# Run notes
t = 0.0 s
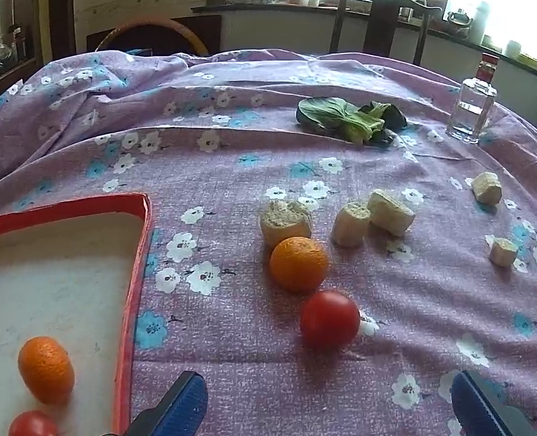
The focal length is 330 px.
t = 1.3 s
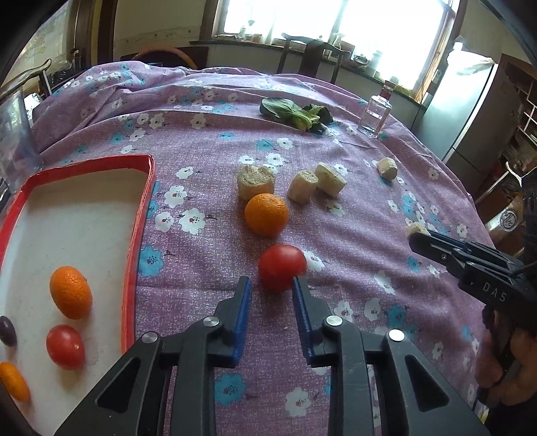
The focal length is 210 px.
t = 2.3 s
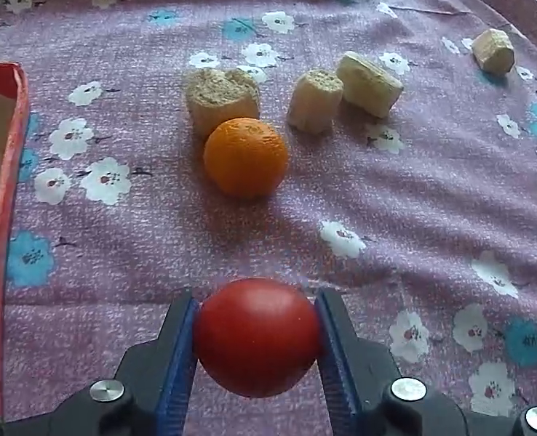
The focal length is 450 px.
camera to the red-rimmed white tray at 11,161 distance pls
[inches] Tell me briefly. The depth is 6.0 inches.
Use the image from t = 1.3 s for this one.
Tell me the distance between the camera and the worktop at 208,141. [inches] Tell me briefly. The camera is 9.4 inches from the worktop at 208,141.
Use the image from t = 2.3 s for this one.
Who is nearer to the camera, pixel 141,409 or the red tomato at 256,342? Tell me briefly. Closer: pixel 141,409
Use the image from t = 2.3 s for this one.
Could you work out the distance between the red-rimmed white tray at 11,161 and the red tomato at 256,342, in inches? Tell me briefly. Close to 4.7 inches.
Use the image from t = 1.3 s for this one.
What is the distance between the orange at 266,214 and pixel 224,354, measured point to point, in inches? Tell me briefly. That's roughly 4.3 inches.
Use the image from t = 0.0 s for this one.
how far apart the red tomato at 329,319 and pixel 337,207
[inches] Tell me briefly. That's roughly 5.1 inches.
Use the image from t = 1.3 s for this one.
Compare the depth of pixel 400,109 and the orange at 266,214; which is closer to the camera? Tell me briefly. The orange at 266,214, it seems.
